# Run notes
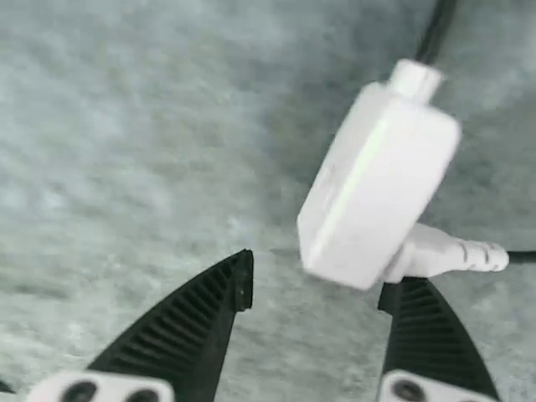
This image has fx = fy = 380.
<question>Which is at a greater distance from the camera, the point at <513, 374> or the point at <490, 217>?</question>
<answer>the point at <513, 374></answer>
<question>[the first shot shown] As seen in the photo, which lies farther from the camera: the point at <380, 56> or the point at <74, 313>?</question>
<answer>the point at <74, 313></answer>
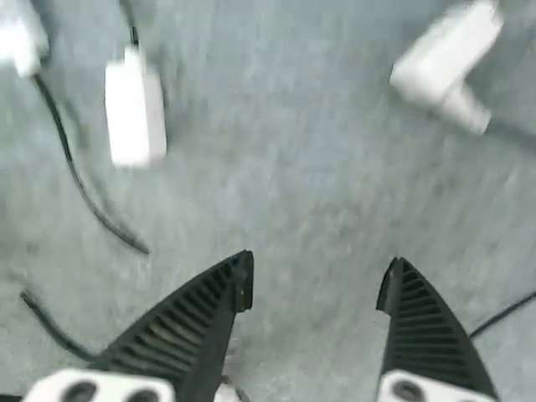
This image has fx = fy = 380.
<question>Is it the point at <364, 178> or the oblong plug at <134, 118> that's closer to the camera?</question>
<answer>the oblong plug at <134, 118></answer>
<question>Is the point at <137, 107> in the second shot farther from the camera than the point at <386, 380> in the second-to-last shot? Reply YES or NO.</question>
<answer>YES</answer>
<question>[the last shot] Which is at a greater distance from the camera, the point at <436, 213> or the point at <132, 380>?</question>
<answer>the point at <436, 213></answer>
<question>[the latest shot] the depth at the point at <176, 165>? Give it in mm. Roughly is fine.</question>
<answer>232 mm</answer>
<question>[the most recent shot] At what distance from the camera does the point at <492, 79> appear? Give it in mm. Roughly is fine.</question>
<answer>226 mm</answer>
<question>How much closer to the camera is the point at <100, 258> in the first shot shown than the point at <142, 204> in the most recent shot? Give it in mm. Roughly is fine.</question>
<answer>90 mm</answer>
